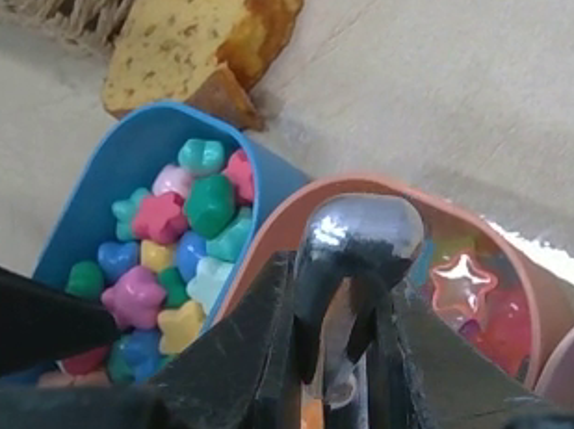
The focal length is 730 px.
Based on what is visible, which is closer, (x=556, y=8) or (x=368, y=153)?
(x=556, y=8)

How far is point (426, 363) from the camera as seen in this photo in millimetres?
90

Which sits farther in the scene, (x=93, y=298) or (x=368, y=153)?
(x=93, y=298)

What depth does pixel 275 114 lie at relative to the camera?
1.014ft

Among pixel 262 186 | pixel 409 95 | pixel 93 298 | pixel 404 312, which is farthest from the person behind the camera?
pixel 93 298

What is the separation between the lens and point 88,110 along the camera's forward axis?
394 millimetres

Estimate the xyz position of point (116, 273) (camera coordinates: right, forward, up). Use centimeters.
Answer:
(-6.9, 30.7, -2.4)

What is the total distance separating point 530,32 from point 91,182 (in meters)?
0.182

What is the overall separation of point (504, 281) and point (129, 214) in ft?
0.535

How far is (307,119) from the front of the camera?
0.977ft

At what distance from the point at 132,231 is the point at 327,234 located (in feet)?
0.709

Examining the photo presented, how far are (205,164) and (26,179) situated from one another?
0.524ft

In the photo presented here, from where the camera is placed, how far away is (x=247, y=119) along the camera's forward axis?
0.307m

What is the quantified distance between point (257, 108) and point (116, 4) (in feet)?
0.363

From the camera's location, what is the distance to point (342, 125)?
28.6cm

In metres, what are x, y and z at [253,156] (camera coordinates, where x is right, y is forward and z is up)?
(-0.011, 0.247, 0.020)

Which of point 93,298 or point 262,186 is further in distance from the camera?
point 93,298

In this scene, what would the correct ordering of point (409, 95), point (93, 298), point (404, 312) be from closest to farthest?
1. point (404, 312)
2. point (409, 95)
3. point (93, 298)

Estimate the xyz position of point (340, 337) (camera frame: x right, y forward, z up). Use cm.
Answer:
(0.8, 11.2, -1.9)

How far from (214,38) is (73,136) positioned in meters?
0.124

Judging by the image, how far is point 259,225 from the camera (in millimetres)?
240

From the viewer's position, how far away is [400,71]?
0.906ft

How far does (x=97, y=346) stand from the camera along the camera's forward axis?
0.877ft
